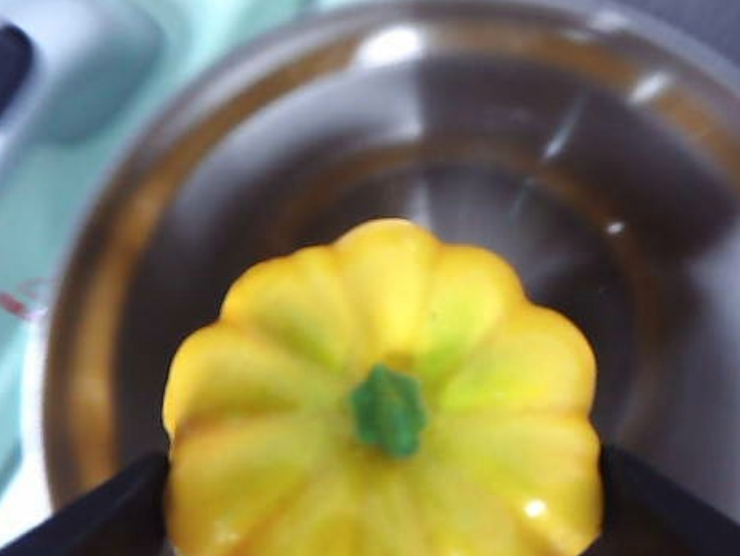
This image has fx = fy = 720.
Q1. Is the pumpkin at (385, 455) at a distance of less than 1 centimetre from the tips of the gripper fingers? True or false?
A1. False

